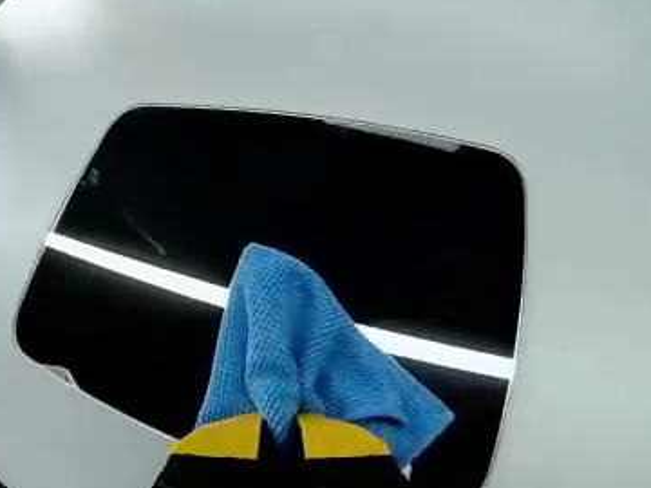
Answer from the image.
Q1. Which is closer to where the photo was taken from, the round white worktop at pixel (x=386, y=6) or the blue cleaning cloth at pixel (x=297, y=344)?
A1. the blue cleaning cloth

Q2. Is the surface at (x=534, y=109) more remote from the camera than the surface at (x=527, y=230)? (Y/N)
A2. Y

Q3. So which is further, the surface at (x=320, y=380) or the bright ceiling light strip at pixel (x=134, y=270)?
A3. the bright ceiling light strip at pixel (x=134, y=270)

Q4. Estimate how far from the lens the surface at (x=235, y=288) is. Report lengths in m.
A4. approx. 0.124 m

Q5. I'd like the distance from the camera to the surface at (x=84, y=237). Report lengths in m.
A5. approx. 0.168 m

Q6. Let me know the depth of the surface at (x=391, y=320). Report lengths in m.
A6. approx. 0.141 m

